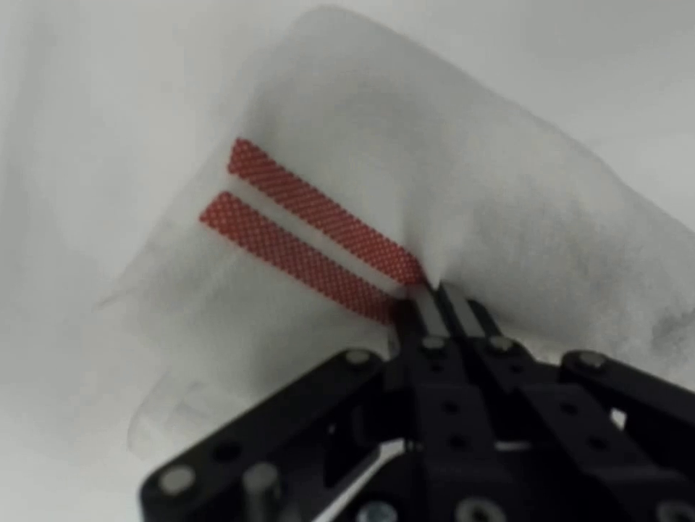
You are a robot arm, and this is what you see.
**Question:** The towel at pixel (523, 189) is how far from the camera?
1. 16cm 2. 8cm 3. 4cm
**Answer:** 1

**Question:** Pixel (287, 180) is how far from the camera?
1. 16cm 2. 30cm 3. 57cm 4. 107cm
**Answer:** 1

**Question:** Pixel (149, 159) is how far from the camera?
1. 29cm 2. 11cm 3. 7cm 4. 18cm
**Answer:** 4

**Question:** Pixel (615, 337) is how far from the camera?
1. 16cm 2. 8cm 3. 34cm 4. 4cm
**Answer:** 1

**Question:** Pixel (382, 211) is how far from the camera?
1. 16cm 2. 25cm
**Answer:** 1

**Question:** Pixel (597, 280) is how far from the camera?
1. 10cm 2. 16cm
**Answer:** 2

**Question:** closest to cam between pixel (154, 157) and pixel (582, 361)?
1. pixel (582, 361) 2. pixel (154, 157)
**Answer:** 1

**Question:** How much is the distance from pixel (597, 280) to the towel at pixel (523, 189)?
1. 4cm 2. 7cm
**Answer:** 1

